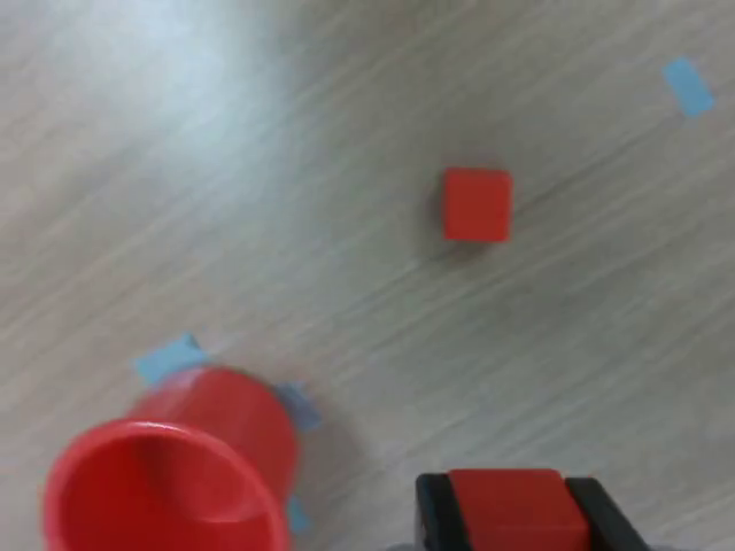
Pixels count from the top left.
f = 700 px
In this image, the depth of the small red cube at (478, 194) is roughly 11 in.
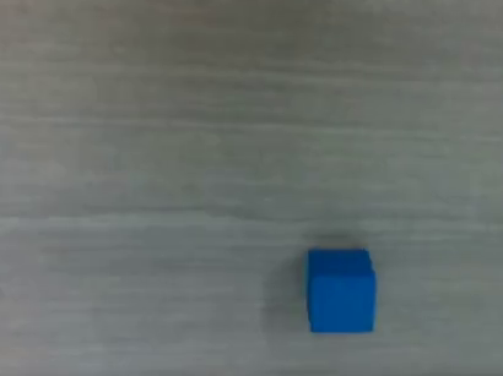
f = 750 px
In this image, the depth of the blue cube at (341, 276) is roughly 11 in.
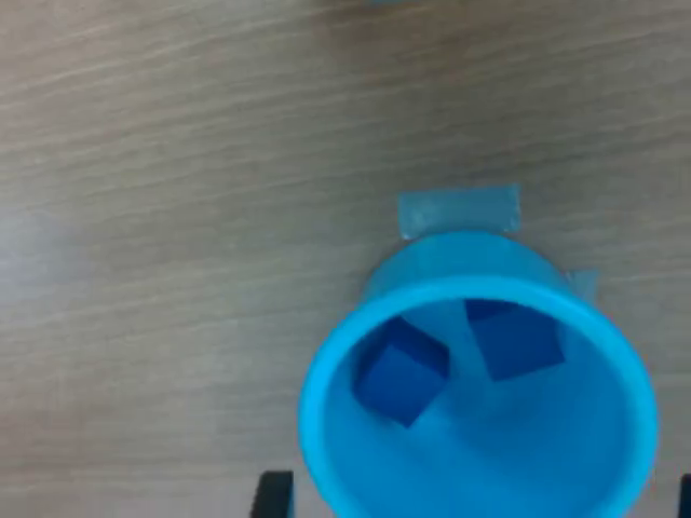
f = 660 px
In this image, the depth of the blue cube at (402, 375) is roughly 9 in.
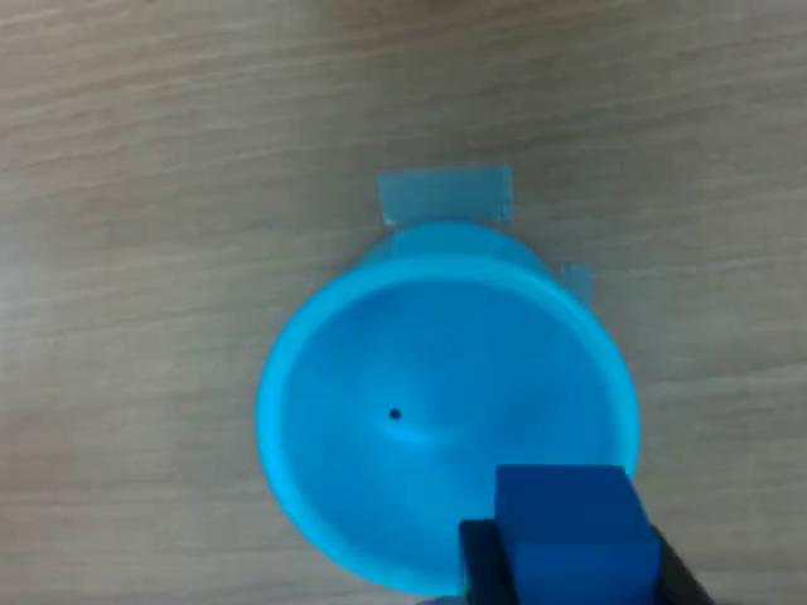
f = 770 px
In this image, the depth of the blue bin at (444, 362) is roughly 11 in.
